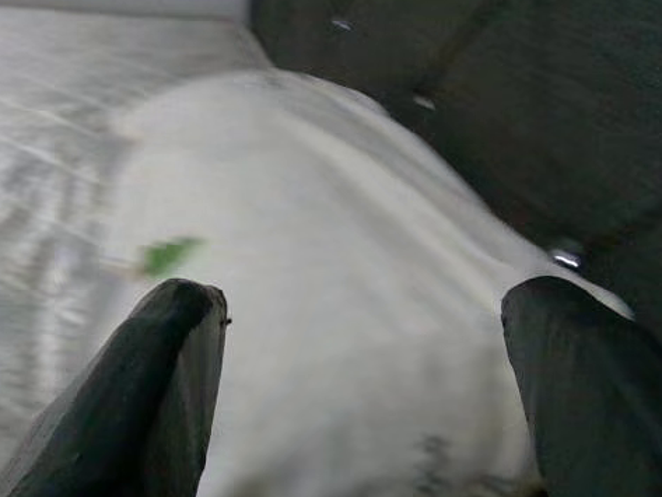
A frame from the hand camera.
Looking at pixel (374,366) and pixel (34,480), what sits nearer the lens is pixel (34,480).
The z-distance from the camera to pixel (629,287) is 35 cm.
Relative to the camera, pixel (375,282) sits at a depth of 35 cm.
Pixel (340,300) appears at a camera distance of 34 cm.
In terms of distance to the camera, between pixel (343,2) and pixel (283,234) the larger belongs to pixel (343,2).
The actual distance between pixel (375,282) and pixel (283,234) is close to 7 cm.
